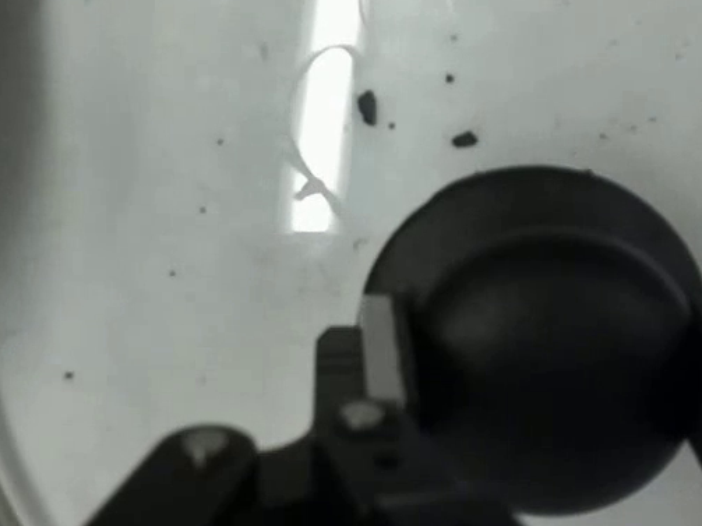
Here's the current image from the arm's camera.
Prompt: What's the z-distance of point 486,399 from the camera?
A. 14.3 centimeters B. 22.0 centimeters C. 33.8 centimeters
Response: A.

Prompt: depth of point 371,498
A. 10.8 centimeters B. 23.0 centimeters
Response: A.

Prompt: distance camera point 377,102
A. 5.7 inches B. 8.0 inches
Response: B.

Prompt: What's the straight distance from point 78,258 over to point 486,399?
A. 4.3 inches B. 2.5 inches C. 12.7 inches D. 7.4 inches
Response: A.

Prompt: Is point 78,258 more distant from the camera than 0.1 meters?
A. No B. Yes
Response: B.

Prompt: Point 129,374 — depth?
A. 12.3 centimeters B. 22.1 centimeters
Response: B.

